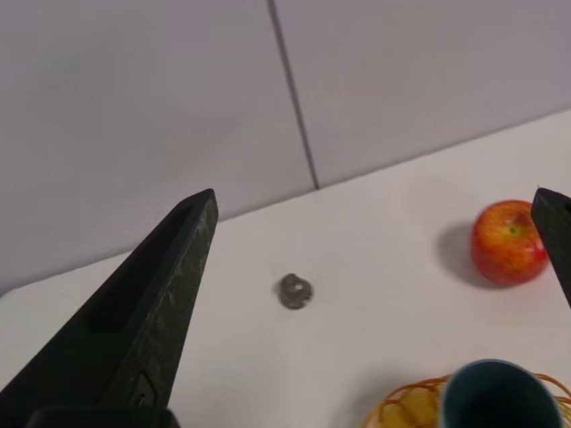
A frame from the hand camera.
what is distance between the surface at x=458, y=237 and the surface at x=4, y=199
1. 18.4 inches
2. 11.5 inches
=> 1
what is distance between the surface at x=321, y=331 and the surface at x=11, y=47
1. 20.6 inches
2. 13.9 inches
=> 2
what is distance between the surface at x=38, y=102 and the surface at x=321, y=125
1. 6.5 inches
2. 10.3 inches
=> 2
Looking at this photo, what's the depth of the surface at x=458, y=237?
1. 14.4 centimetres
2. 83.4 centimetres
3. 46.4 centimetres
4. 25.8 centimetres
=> 3
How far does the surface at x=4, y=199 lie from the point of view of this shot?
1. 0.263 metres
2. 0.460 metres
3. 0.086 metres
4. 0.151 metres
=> 2
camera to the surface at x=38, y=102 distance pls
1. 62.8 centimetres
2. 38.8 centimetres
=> 2
